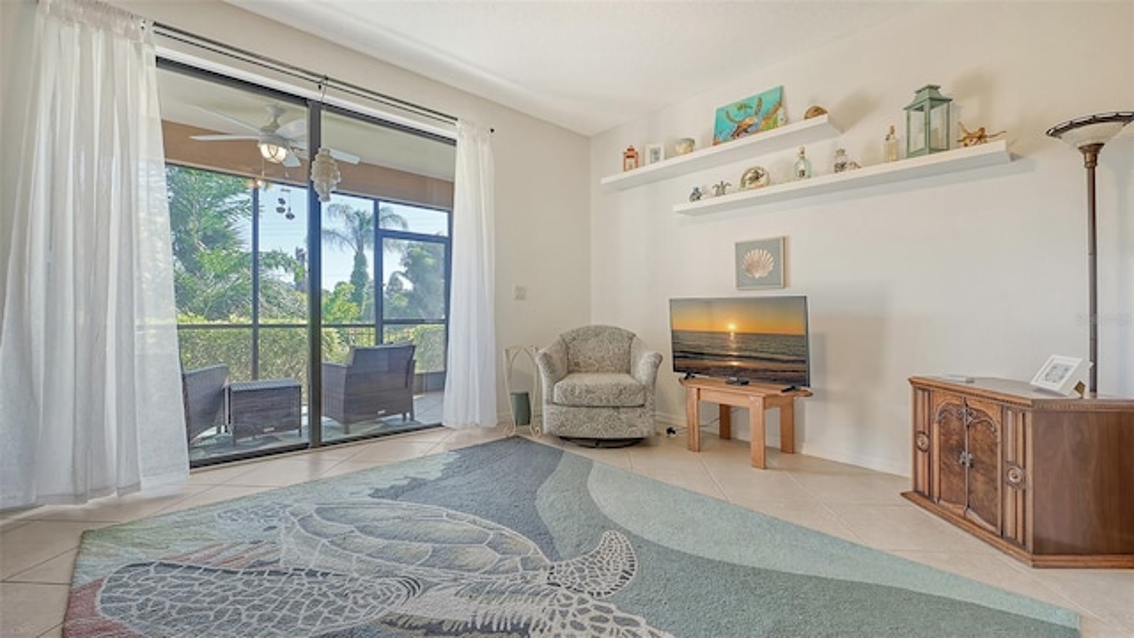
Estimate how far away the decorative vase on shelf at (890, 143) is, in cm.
266.0
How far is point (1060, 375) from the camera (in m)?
1.829
